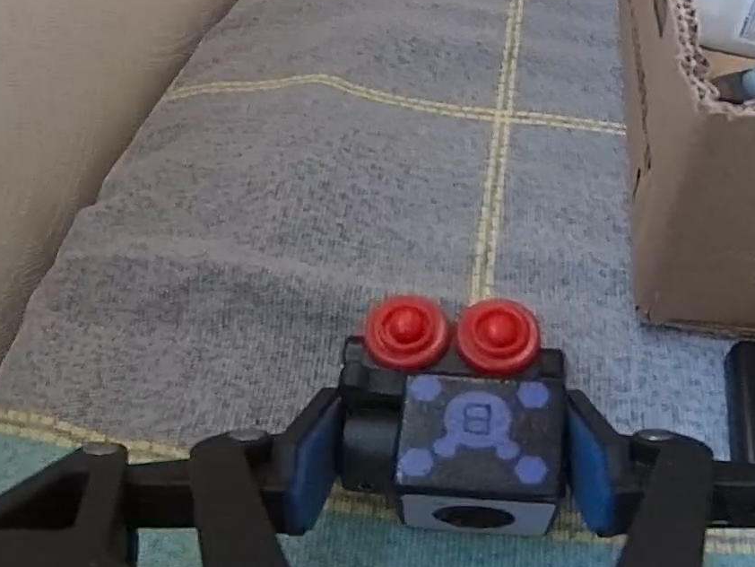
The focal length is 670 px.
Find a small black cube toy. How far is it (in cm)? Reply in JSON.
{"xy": [453, 422], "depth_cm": 12.9}
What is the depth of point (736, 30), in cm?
23.6
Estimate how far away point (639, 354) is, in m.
0.176
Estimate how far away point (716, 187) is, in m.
0.138
